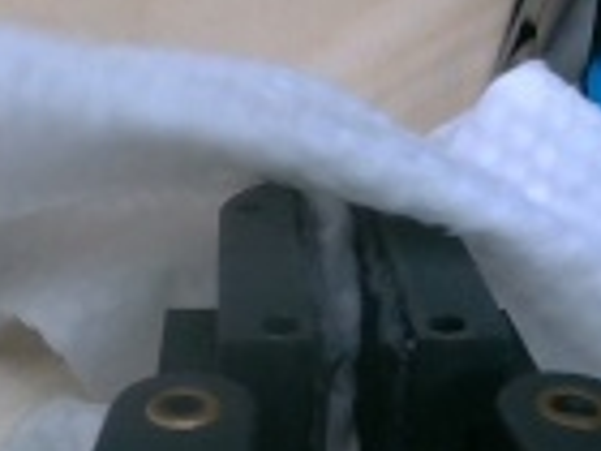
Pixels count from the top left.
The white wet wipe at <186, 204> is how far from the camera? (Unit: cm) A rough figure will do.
9 centimeters

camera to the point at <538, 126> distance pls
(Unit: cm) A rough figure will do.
9 centimeters

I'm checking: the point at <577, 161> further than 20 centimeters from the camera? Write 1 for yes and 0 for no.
0

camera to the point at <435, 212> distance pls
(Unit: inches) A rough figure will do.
3 inches

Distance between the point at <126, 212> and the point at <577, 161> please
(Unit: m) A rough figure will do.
0.04 meters

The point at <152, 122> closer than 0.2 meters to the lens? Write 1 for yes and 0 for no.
1

